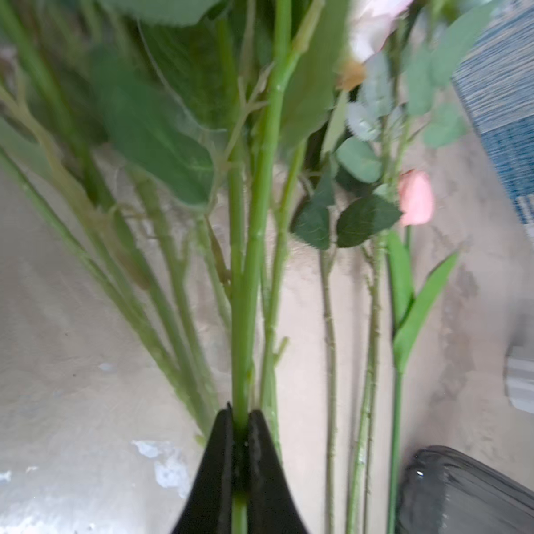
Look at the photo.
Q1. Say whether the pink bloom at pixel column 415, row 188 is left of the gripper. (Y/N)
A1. N

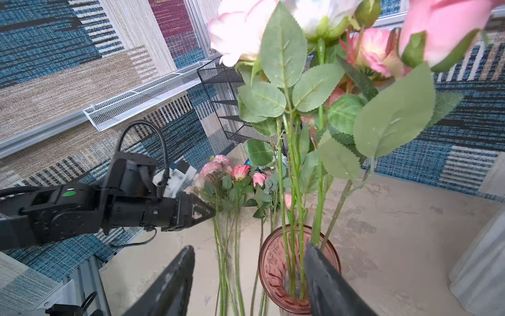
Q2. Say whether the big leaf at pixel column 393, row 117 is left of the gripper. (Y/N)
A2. N

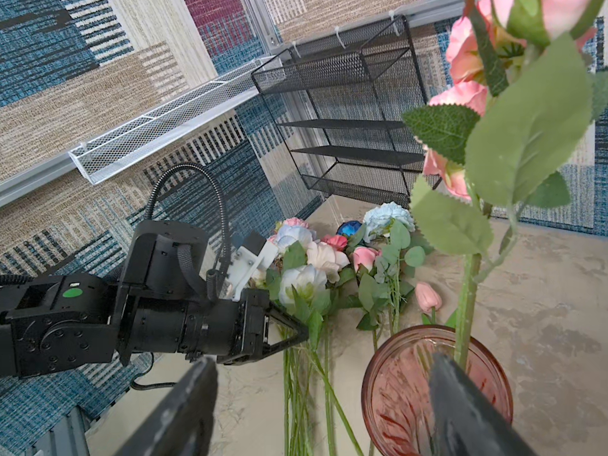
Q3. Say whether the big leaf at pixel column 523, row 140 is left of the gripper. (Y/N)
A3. N

